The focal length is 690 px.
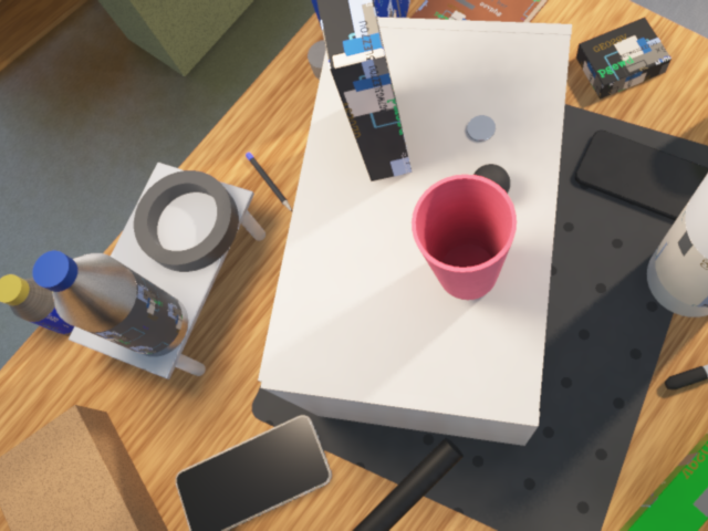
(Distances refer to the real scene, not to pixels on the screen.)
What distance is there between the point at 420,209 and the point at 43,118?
1943mm

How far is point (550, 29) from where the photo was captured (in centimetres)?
61.9

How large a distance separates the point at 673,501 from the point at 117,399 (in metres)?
0.591

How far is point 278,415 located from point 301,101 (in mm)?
392

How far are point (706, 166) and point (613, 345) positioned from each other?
0.768ft

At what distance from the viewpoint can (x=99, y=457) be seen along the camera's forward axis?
712 millimetres

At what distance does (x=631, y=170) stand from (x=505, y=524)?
1.333 ft

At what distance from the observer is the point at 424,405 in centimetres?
53.4

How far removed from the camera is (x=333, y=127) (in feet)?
2.058

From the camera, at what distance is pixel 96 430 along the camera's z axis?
2.433 ft

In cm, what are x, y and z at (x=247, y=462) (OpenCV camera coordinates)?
(-11.3, 20.9, 74.0)

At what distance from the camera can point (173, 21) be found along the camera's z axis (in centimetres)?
190.6

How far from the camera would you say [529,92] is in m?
0.603

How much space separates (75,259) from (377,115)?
27.7cm

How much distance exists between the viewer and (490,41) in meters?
0.627

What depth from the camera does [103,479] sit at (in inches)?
27.71

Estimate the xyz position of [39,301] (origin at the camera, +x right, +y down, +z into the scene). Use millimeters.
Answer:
(-332, 38, 749)

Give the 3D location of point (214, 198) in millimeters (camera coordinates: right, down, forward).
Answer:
(-146, -70, 730)
